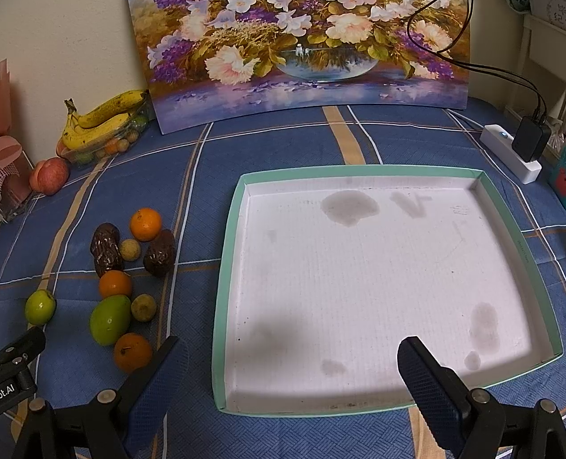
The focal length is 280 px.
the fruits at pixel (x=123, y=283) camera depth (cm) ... 23.0
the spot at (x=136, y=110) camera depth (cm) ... 44.1
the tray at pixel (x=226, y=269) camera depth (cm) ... 22.2
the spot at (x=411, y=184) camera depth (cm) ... 28.8
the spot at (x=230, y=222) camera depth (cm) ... 25.0
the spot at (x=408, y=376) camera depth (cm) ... 8.6
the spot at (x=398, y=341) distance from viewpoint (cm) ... 18.6
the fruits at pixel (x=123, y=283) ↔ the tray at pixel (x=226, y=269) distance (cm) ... 11.0
